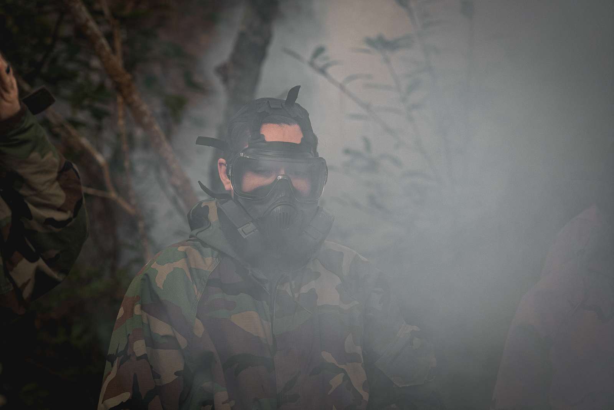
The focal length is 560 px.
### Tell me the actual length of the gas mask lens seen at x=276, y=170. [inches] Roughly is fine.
6 in

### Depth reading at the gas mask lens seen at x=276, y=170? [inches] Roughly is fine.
38 in

